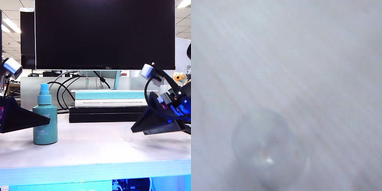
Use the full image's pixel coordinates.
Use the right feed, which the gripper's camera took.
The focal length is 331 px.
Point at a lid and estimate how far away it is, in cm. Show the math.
Position in the image: (269, 148)
Edges: (245, 115), (290, 185)
Size in the image = √((290 − 245)² + (185 − 115)²) = 83 px
Physical size ≈ 3.5 cm
Depth = focal length × physical size ÷ size in the image = 331 × 3.5 ÷ 83 = 14.0 cm
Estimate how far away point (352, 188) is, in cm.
11.9
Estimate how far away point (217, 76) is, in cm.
15.6
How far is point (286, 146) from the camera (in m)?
0.132
